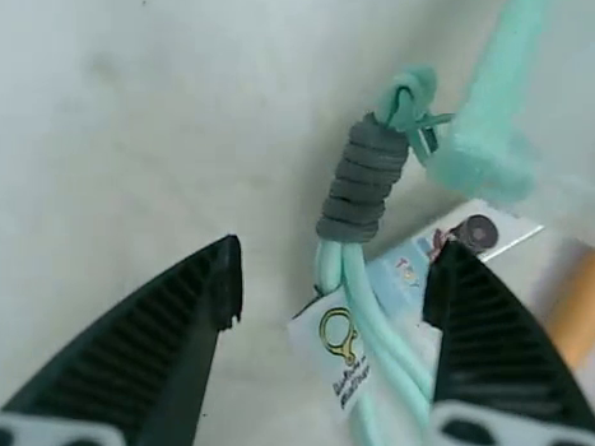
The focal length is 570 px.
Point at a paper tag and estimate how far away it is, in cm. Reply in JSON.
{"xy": [325, 337], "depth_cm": 18.0}
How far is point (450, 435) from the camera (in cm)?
7.5
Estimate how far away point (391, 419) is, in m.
0.180
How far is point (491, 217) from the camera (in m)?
0.172
